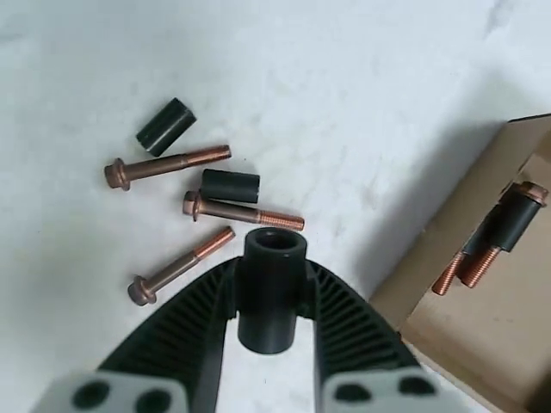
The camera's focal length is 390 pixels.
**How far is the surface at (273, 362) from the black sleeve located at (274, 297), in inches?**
6 in.

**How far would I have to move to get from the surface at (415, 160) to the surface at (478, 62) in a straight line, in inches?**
3 in.

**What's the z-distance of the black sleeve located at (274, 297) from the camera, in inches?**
5 in.

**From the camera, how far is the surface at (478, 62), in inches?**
9 in.

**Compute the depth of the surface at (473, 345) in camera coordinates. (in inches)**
10 in.

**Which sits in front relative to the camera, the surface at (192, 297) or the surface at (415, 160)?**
The surface at (192, 297).

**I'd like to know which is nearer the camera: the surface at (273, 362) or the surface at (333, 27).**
The surface at (333, 27).

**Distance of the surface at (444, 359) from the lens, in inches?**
10 in.

